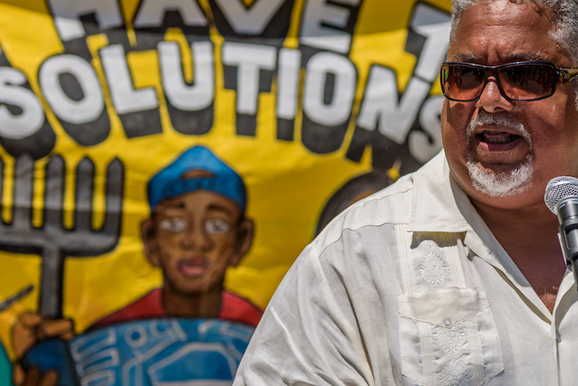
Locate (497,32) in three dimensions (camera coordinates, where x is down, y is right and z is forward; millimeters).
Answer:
(-313, 407, 4287)

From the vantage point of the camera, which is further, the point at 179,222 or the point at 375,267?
the point at 179,222

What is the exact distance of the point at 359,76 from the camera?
787cm

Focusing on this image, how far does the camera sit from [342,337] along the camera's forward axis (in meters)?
4.12

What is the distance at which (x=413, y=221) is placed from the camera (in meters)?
4.40

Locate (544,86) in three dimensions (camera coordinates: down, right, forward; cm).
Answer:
(-21, 50, 428)

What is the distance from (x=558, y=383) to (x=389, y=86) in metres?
3.86

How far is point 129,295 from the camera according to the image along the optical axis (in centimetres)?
757

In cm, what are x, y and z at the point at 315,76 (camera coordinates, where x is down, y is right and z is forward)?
(-42, 10, 785)

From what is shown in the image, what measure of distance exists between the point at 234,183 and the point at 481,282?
348 cm

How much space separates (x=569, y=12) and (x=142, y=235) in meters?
3.46

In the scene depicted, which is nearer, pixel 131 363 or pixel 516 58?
pixel 516 58

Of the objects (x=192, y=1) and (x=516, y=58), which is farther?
(x=192, y=1)

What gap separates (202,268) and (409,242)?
3.33 m

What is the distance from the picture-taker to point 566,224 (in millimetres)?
3571

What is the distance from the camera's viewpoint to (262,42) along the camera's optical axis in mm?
7888

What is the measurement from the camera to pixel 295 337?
13.6 feet

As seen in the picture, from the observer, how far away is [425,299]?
4.16 meters

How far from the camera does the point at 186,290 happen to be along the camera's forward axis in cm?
760

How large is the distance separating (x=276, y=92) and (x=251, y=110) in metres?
0.12

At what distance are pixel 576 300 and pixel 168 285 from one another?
140 inches
